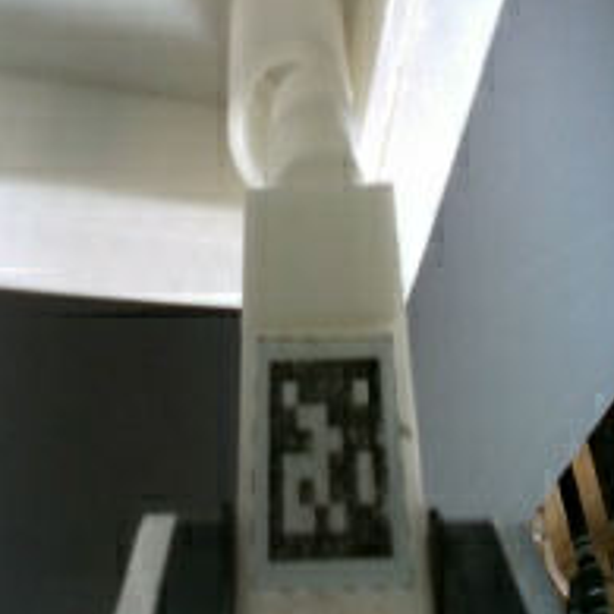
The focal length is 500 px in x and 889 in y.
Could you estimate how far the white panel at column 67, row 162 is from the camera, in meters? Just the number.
0.138
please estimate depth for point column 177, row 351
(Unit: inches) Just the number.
8.7
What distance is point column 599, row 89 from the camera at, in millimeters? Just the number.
168
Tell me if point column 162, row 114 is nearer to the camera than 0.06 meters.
no
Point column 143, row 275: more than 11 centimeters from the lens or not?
yes
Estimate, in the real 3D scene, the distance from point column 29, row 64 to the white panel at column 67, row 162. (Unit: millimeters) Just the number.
24
